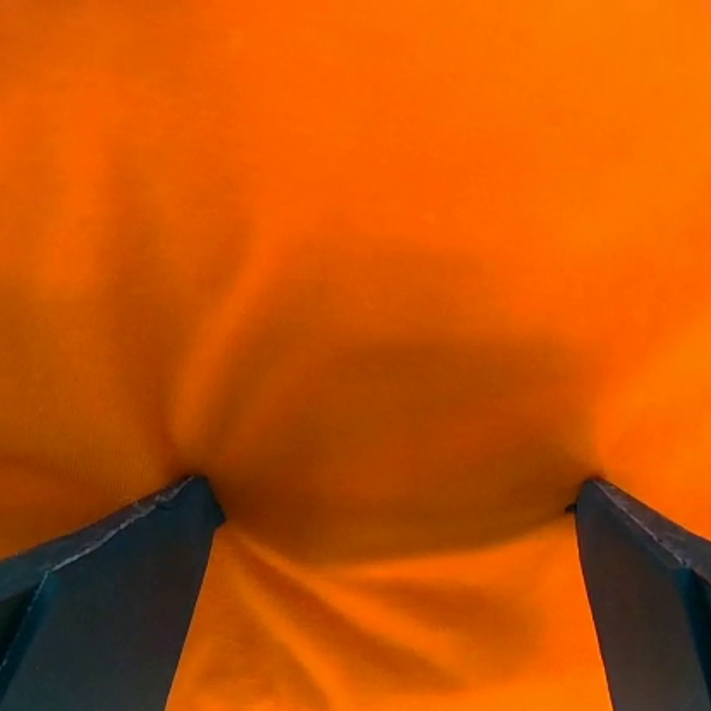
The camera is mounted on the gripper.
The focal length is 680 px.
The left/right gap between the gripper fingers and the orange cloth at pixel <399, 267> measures 2 mm right.
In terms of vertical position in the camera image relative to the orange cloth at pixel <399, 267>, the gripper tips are further down.
